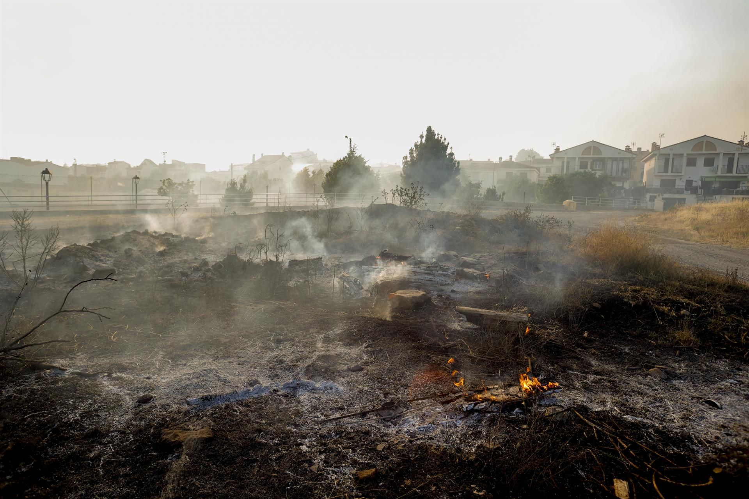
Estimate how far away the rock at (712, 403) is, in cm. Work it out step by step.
Opposite edges: (701, 398), (722, 408)
Actual size ≈ 23.5 cm
Apparent size = √((722 − 701)² + (408 − 398)²) = 23 px
Focal length ≈ 410 px
Distance from the camera = focal length × actual size ÷ apparent size = 410 × 23.5 ÷ 23 = 418.9 cm
